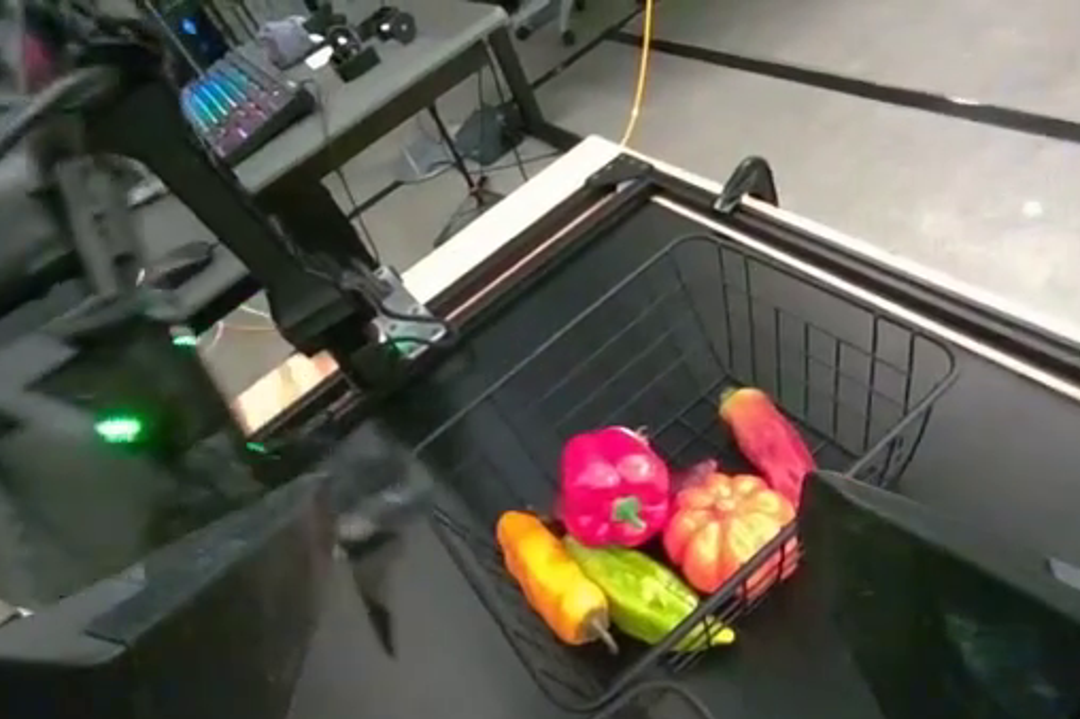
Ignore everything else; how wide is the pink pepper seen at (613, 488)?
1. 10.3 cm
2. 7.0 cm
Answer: 2. 7.0 cm
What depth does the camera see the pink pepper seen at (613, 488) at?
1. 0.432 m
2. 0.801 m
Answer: 1. 0.432 m
